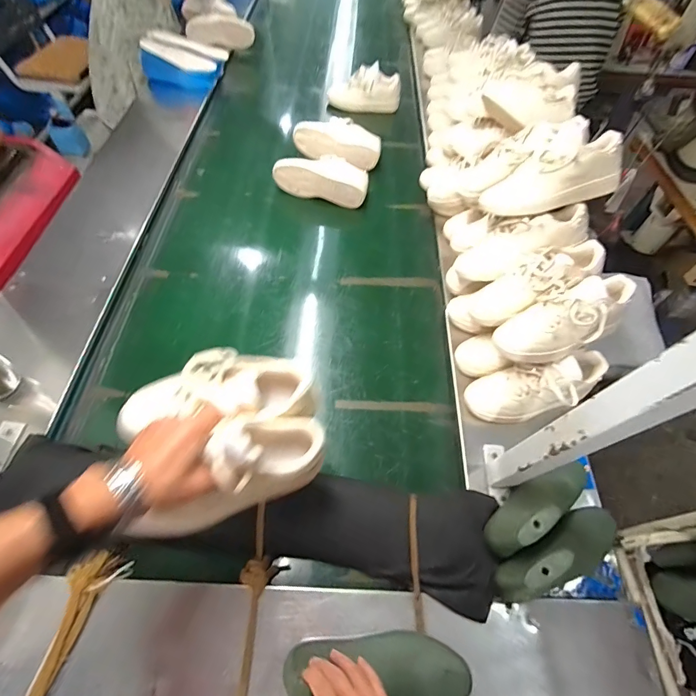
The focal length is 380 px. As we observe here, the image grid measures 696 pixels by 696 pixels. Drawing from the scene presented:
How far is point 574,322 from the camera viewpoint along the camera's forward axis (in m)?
0.660

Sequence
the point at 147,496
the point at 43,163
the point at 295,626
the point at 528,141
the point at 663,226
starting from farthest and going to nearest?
the point at 663,226 → the point at 43,163 → the point at 528,141 → the point at 295,626 → the point at 147,496

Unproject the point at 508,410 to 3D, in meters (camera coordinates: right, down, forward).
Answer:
(0.304, 0.119, 0.731)

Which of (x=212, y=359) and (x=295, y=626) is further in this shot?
(x=295, y=626)

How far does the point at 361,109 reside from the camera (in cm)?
140.4

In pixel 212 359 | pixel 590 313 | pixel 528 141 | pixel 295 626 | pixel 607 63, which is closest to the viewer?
pixel 212 359

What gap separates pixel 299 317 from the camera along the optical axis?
920 mm

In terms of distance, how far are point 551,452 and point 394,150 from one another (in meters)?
1.067

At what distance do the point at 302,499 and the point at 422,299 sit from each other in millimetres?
553

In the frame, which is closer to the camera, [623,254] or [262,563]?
[262,563]

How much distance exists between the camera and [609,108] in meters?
1.746

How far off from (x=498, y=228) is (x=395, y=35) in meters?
1.610

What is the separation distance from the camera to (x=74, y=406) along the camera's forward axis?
0.778 m

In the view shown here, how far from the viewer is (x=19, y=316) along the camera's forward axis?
34.31 inches

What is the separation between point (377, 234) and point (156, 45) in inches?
41.36

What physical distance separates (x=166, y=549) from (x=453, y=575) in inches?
18.79

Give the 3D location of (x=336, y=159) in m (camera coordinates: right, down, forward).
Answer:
(-0.033, -0.544, 1.112)

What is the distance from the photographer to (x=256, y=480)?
17.51 inches

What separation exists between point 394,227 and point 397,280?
19.5cm

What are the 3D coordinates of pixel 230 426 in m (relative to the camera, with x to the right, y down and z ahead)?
(-0.127, 0.086, 0.417)

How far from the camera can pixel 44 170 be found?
117.5cm

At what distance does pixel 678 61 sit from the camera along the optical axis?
1.678m

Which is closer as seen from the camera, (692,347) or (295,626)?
(692,347)
